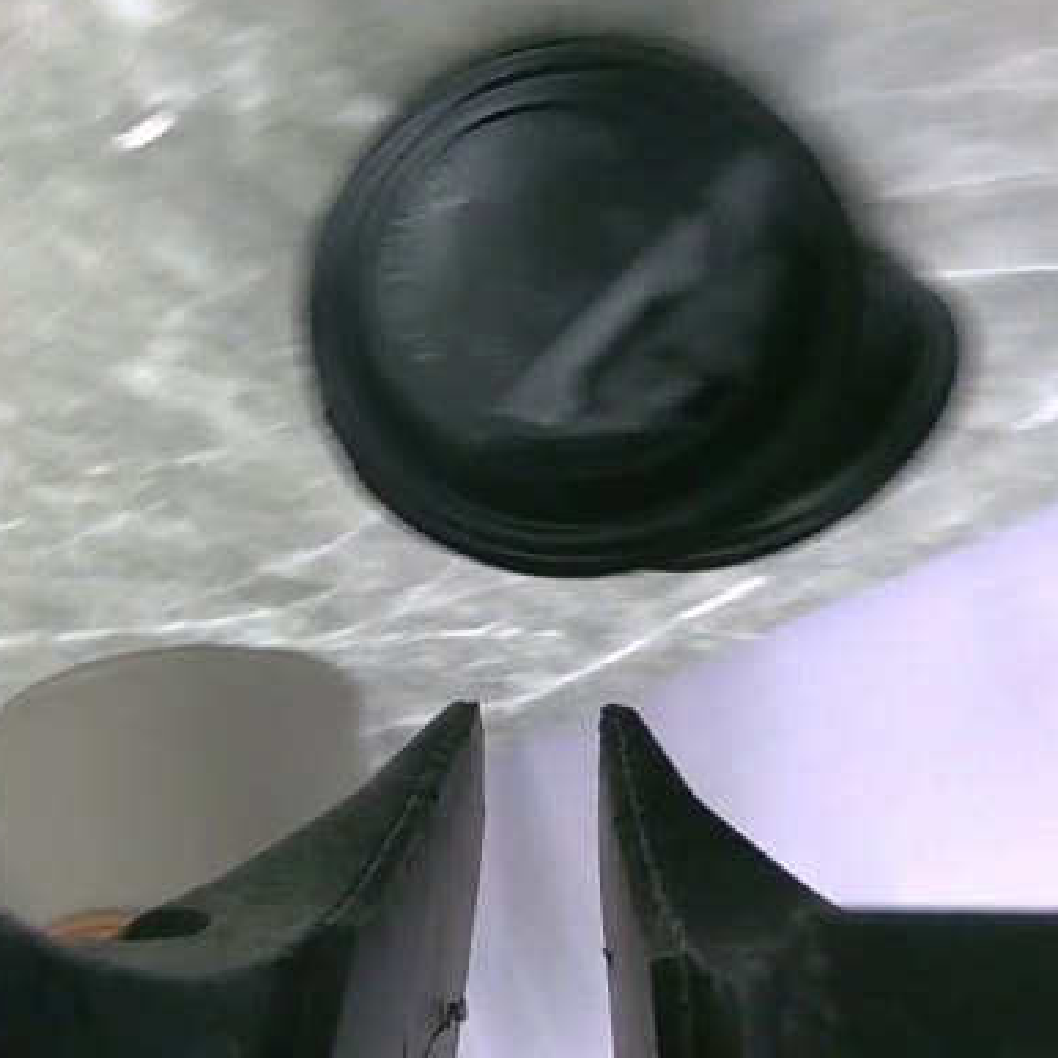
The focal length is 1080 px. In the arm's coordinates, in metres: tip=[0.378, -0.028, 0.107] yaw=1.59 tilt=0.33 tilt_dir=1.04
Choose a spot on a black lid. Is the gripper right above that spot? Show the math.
Black lid: at (590, 269)
Where the gripper would land: (433, 354)
Gap right in the picture ≈ 0.028 m
Gap up in the picture ≈ 0.009 m
Picture right, in the arm's axes = (cos(yaw), sin(yaw)) = (cos(1.59), sin(1.59)) = (-0.019, 1.000)
Picture up, in the arm's axes = (-sin(yaw), cos(yaw)) = (-1.000, -0.019)
Move = gap right × picture right + gap up × picture up = 0.028 × (-0.019, 1.000) + 0.009 × (-1.000, -0.019) = (-0.010, 0.028) m
Target = tip + move = (0.378, -0.028) + (-0.010, 0.028) = (0.368, 0.000) m
Length of the move = √((-0.010)² + 0.028²) = 0.030 m
Lined up (within 0.02 m)? 0.030 ≥ 0.02, so no
